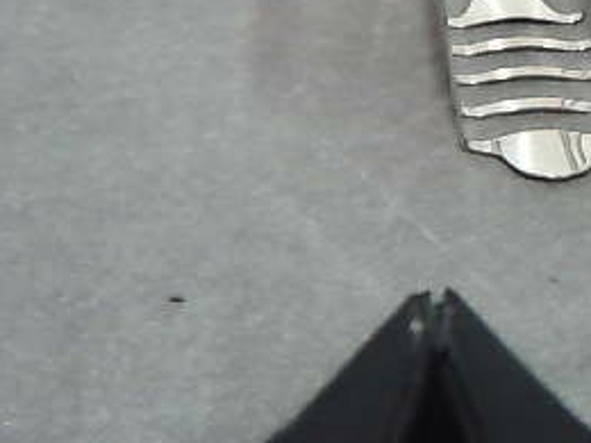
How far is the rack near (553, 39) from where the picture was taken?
36 cm

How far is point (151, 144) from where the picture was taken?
33 cm

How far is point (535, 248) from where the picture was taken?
28 cm

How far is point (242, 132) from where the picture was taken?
33 cm

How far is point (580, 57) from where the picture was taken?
35 cm

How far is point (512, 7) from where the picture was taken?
38 cm

